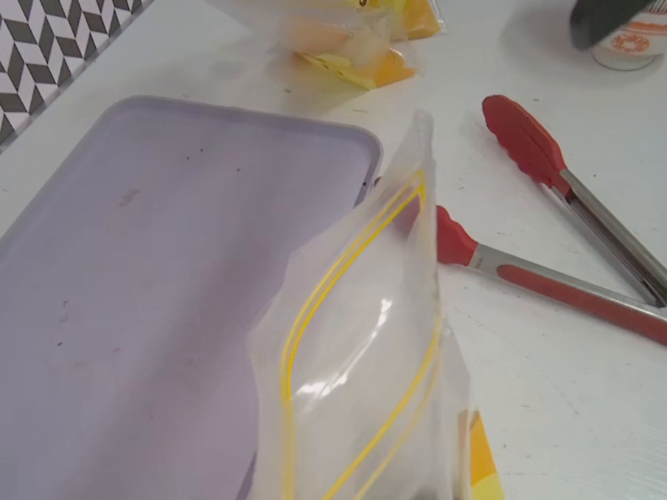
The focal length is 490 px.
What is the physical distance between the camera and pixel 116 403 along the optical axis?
29.2cm

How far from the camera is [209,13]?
61.4 cm

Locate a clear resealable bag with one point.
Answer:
(357,372)

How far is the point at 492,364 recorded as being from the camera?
32.7 centimetres

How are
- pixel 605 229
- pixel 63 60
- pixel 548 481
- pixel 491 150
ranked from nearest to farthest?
pixel 548 481
pixel 605 229
pixel 491 150
pixel 63 60

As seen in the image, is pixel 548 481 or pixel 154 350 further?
pixel 154 350

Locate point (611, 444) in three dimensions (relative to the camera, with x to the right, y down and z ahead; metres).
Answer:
(0.150, 0.103, 0.300)

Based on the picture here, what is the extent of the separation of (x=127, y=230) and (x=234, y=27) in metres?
0.30

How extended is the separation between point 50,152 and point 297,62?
0.26 m

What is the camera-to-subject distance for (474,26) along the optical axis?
0.57m

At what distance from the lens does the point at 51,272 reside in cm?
36.0

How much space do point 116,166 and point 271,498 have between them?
1.332ft

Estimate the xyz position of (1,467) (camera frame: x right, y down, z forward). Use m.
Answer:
(-0.206, 0.126, 0.260)

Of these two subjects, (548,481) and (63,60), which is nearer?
(548,481)

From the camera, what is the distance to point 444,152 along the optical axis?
0.45m

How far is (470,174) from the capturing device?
430 millimetres

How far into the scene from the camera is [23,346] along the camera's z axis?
12.45 inches

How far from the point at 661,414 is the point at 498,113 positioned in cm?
23.9

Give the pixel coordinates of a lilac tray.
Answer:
(66, 356)
